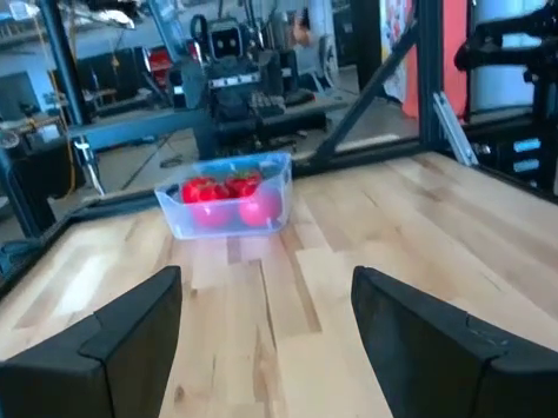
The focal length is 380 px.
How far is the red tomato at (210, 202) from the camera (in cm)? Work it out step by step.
Actual span ≈ 6.8 cm
Edges: (209, 183), (212, 227)
Apparent span = √((212 − 209)² + (227 − 183)²) = 44 px
Depth = focal length × actual span / apparent span = 380 × 6.8 / 44 = 58.7 cm
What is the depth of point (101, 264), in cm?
56.8
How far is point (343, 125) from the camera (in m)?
0.71
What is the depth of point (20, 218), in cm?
154.4
